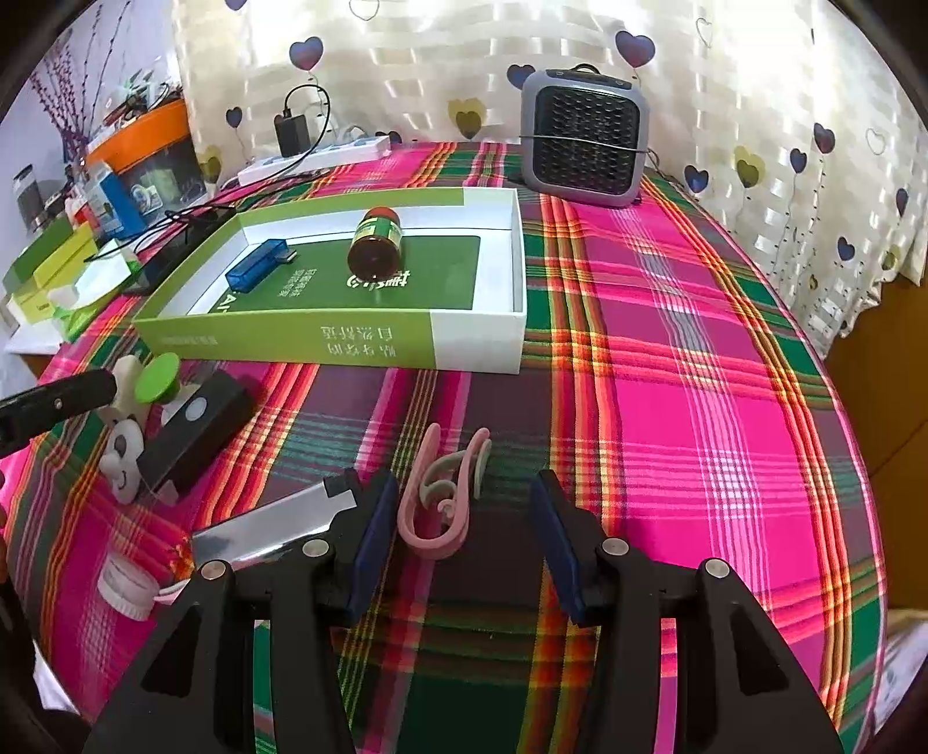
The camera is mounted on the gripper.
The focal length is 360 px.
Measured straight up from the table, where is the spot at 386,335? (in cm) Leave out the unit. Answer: 2.2
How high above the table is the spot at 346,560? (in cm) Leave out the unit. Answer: 4.1
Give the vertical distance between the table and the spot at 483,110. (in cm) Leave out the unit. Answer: 5.7
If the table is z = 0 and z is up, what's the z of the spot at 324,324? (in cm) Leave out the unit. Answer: 2.8
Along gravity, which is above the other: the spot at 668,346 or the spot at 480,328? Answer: spot at 480,328
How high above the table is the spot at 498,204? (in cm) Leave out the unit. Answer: 2.3
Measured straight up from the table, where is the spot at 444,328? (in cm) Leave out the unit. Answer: 2.7
